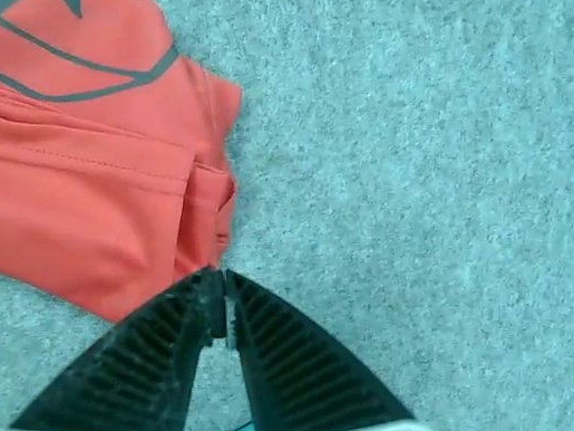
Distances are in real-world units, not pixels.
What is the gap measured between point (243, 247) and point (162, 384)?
0.16 metres

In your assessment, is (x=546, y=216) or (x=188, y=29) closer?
(x=188, y=29)

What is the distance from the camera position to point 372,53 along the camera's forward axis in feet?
0.84

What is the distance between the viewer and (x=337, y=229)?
270 millimetres

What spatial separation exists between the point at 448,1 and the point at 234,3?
11.4 cm

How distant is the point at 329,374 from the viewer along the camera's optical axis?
0.10 metres

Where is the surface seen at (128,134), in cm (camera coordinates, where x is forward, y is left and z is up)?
(20.1, 6.4, 3.3)

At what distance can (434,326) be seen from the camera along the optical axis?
31.0 cm

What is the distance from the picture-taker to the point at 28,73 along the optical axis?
0.20m

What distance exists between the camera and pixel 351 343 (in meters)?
0.29

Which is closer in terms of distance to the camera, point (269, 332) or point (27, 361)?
point (269, 332)

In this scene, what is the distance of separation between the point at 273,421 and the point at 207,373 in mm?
181

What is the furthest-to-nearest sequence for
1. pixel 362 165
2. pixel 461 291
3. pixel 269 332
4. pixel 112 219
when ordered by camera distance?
pixel 461 291 → pixel 362 165 → pixel 112 219 → pixel 269 332

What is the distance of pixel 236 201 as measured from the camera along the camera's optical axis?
0.25 metres

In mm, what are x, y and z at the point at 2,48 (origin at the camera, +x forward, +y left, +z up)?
(192, 111, 65)

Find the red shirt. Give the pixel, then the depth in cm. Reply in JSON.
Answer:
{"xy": [51, 166], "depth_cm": 19.6}

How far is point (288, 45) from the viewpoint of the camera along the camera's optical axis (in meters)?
0.24
